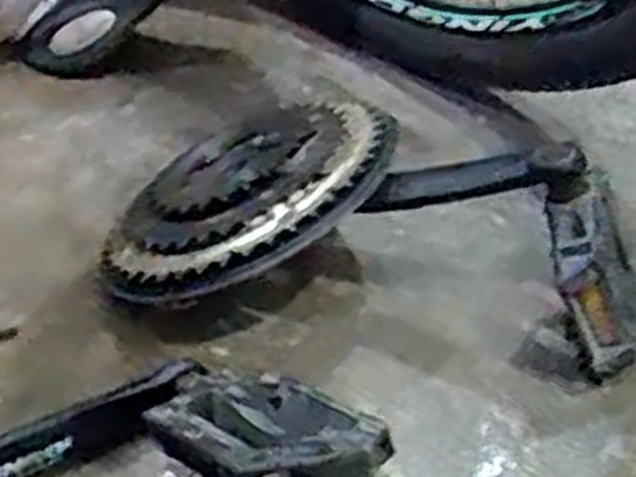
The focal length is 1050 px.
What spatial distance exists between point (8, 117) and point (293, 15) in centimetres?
25.7

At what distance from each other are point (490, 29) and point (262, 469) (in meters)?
0.41

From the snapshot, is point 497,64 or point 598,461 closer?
point 598,461

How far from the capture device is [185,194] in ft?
1.80

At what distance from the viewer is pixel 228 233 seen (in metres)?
0.52

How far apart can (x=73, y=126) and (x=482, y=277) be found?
0.29 m

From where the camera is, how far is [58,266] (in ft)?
1.93

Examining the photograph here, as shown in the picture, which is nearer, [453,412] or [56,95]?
[453,412]

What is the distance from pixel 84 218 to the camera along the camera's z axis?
0.62 m

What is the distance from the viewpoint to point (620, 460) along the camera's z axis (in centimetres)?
50.0

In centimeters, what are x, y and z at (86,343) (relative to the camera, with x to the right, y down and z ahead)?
(-12.1, 5.5, 54.5)

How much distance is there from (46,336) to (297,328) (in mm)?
132

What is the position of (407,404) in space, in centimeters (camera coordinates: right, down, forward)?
(4.5, 8.3, 52.3)

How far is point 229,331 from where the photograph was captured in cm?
55.2

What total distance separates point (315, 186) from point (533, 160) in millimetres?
107

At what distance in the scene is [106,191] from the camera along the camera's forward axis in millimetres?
642

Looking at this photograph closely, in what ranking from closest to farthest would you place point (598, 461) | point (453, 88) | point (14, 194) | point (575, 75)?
point (598, 461), point (14, 194), point (575, 75), point (453, 88)

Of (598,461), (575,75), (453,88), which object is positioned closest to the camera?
(598,461)

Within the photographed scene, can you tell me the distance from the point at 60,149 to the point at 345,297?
0.737 ft

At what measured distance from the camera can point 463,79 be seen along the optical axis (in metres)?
0.77

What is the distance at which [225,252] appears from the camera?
51.1cm

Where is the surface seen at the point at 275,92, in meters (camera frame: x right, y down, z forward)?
(-0.031, -0.106, 0.764)

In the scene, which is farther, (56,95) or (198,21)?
(198,21)
